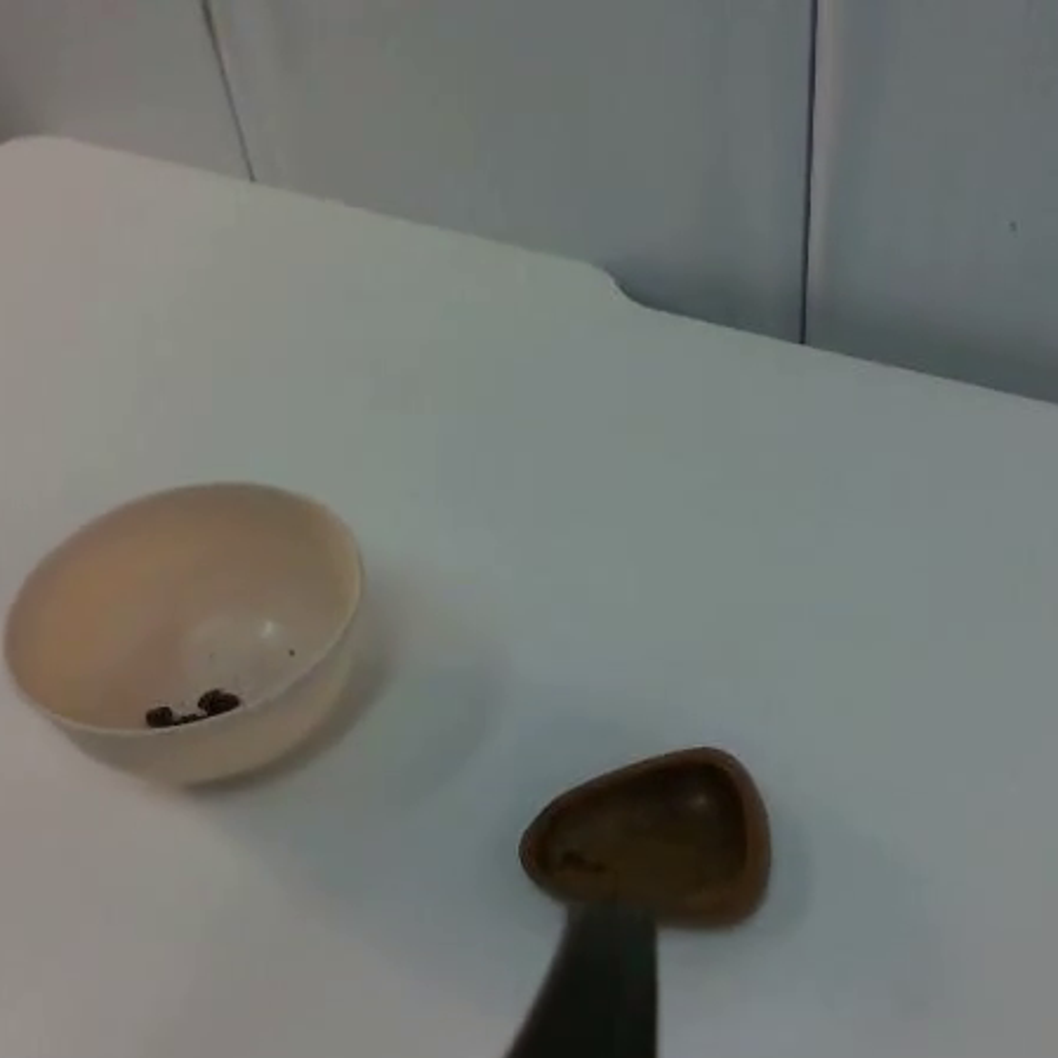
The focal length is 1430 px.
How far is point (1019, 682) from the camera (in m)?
0.612
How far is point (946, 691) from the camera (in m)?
0.612
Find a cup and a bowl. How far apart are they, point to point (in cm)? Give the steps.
Cup: at (653, 835), depth ≈ 55.6 cm
Bowl: at (192, 623), depth ≈ 65.9 cm
Gap in the image plane ≈ 22.2 cm
Depth gap = 65.9 - 55.6 = 10.3 cm
Straight-line distance = sqrt(gap in the image plane^2 + depth gap^2) = sqrt(22.2^2 + 10.3^2) = 24.5 cm
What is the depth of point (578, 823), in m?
0.557
